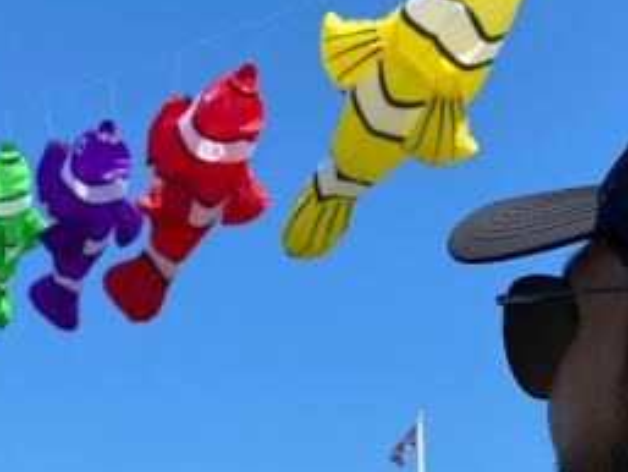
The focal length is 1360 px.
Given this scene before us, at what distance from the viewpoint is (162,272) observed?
10.7 meters

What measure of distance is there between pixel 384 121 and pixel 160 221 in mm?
2221

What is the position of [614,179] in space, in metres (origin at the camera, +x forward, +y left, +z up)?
(1.38, -0.30, 0.06)

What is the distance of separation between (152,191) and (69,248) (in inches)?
42.4

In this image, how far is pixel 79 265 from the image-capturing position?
1095 centimetres

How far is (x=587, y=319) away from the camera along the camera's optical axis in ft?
4.63

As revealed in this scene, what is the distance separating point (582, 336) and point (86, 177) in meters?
9.37

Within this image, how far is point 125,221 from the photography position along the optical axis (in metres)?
10.7

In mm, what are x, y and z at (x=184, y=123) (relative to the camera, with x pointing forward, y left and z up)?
(9904, 934, 806)

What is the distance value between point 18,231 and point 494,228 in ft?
33.4

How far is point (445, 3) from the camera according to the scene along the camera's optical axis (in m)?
8.71

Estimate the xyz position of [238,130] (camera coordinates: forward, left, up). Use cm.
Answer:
(982, 54, 75)

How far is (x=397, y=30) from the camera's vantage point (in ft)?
28.8

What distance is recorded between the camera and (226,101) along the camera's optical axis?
9791 millimetres

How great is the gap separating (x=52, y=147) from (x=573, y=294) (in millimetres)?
9730

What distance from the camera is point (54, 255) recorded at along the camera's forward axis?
10983 mm

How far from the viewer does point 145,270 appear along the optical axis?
1068 cm
